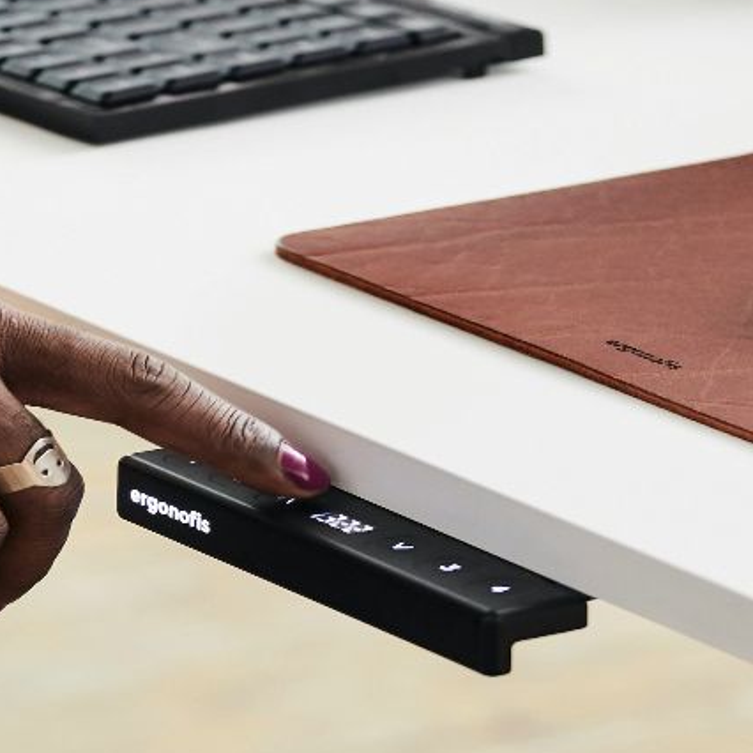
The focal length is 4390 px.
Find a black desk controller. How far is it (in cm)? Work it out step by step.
Location: (352, 559)
Opposite edges: (119, 479), (577, 628)
Apparent size = √((577 - 119)² + (628 - 479)²) = 482 px
Physical size ≈ 11.9 cm
Distance = focal length · physical size / apparent size = 4390 · 11.9 / 482 = 108.4 cm
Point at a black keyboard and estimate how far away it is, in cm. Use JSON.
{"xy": [55, 2], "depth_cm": 140.1}
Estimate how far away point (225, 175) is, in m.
1.277
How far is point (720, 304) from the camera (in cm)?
116.2
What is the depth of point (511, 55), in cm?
137.1
